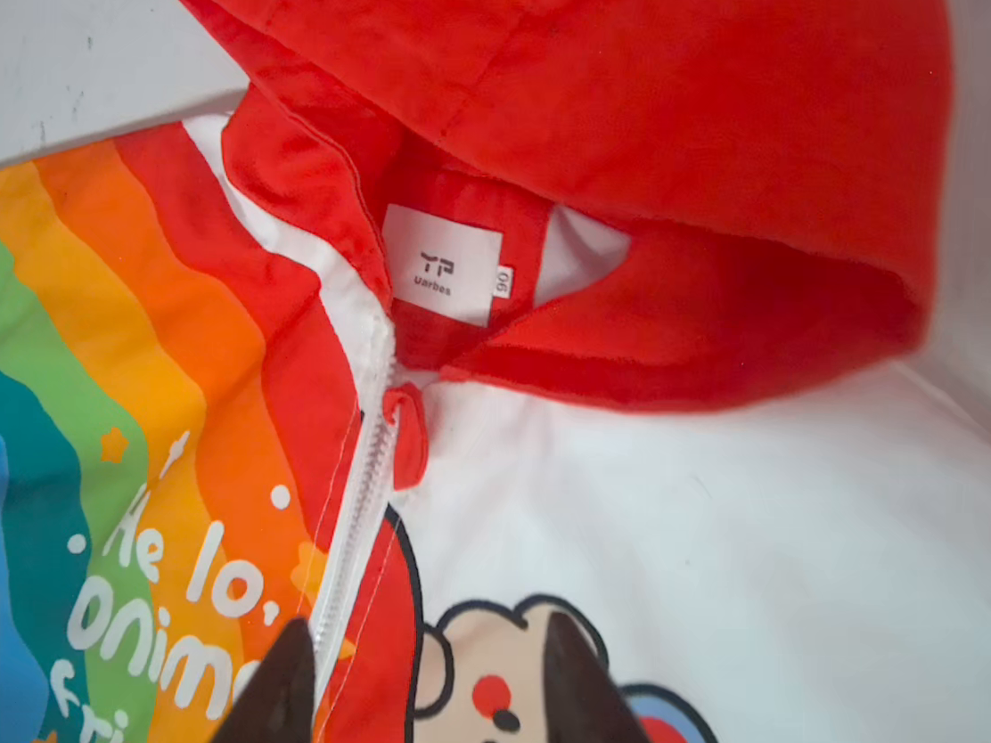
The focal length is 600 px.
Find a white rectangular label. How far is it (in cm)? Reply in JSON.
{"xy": [446, 256], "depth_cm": 20.5}
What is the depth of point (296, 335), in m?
0.227
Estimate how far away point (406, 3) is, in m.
0.198
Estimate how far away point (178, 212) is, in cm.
25.0
